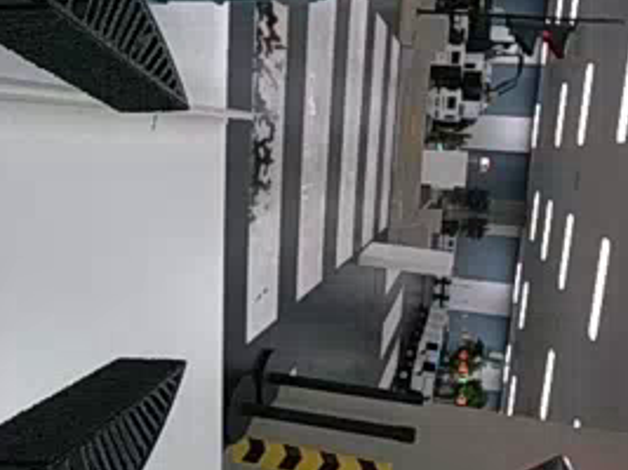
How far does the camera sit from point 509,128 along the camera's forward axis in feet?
44.31

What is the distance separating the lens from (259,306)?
274.6cm

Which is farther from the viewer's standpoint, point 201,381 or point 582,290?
point 582,290

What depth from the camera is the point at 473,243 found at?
46.613ft

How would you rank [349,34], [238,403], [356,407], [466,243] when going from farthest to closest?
[466,243], [349,34], [356,407], [238,403]

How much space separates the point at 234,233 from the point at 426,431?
1.50 m

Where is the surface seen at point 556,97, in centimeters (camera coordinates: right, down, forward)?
(516.3, -294.2, 1038.4)

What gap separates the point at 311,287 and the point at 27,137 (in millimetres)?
3278

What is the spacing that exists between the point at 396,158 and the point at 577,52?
4722 mm

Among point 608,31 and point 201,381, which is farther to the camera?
point 608,31

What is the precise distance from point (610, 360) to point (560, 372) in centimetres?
247.4

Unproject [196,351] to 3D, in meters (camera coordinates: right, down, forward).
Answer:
(-0.135, 0.135, 0.608)

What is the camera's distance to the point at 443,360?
11.70 meters

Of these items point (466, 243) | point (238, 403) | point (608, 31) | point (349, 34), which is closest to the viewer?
point (238, 403)

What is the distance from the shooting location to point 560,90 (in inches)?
394.76

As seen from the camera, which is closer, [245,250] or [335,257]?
[245,250]

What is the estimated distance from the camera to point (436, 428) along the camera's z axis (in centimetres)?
275.9

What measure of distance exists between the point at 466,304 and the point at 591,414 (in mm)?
8841

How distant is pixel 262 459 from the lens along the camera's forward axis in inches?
98.73

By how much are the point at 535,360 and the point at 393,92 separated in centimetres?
633.5

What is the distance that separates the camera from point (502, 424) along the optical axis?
2.78m

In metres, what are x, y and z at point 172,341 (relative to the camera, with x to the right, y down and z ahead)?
(-0.148, 0.114, 0.559)

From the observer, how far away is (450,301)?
47.637ft
